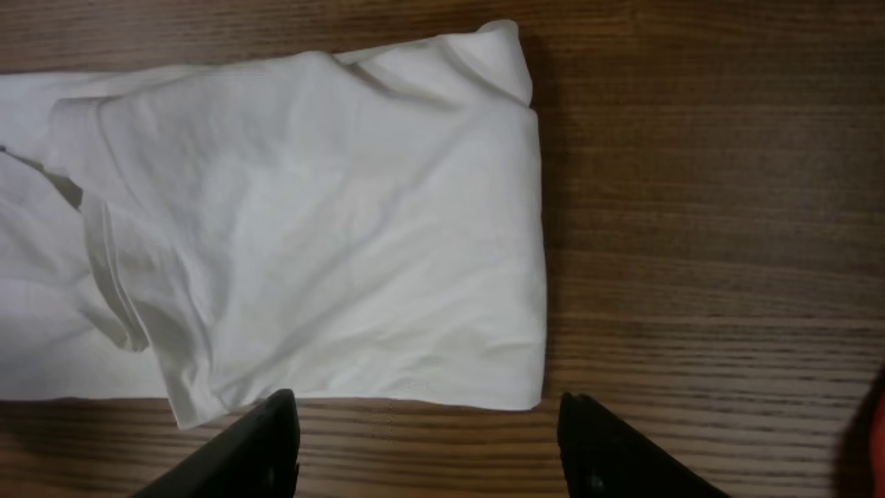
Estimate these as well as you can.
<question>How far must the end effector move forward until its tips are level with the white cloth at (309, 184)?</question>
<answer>13.4 centimeters ahead.</answer>
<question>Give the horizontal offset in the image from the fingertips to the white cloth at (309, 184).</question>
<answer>6.2 centimeters to the left or so.</answer>
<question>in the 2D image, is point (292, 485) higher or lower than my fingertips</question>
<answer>Point (292, 485) is lower in the 2D image.</answer>
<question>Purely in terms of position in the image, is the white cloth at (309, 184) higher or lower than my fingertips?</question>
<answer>The white cloth at (309, 184) is higher in the image.</answer>
